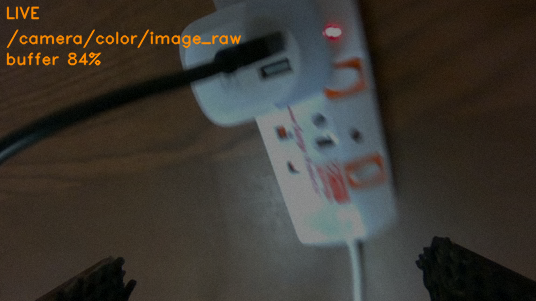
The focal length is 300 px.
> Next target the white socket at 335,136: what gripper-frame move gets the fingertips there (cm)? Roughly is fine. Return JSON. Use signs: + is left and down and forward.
{"left_cm": -4, "down_cm": -2, "forward_cm": 9}
